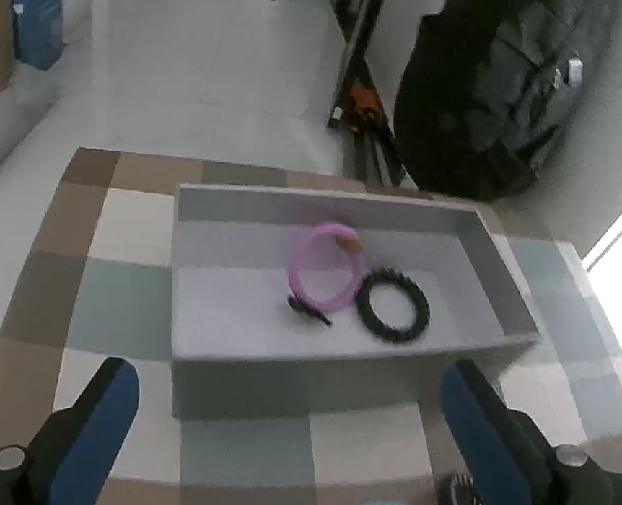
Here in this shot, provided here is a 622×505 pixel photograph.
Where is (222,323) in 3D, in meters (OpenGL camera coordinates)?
(-0.048, -0.039, -0.236)

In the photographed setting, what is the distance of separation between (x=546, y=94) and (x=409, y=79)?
244 mm

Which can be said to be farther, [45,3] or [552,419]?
[45,3]

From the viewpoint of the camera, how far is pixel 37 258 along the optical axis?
22.7 centimetres

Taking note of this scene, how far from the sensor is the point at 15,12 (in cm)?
81.8

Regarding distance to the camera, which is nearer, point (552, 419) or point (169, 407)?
point (169, 407)

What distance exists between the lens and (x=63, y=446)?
0.221ft

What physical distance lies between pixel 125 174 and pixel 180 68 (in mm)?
1119

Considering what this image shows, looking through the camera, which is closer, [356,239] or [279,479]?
[279,479]

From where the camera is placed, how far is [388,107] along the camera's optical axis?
119.1 centimetres

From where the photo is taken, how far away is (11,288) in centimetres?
64.3

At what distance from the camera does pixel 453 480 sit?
19.5 cm

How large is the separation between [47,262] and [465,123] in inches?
19.17

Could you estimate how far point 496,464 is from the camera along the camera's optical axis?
7.5cm

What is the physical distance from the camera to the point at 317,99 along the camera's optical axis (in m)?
1.30

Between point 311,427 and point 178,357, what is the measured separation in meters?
0.09

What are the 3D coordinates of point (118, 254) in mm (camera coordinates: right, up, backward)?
(-114, -1, -247)

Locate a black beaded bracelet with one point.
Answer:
[394,312]

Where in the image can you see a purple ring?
[322,276]
